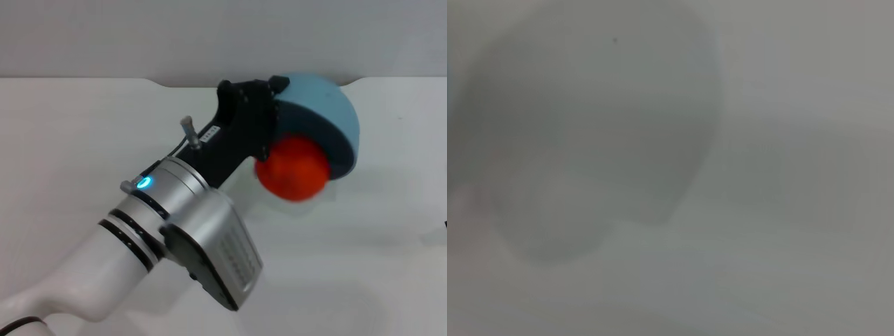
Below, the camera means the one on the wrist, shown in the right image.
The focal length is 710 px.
Range to point (x=776, y=283), in mm?

approx. 287 millimetres

Range to point (x=508, y=168), in mm?

approx. 349 millimetres

Range to point (x=451, y=75), in mm?

approx. 383 millimetres

Range to point (x=791, y=335), in mm?

approx. 278 millimetres

Range to point (x=883, y=89), in mm?

approx. 303 millimetres

Range to point (x=595, y=118), in mm?

approx. 344 millimetres

Give me the range from the camera to point (x=457, y=261). Answer in mm.

approx. 340 millimetres

Straight-line distance, point (x=508, y=168) to point (x=776, y=283), in mm?

approx. 146 millimetres

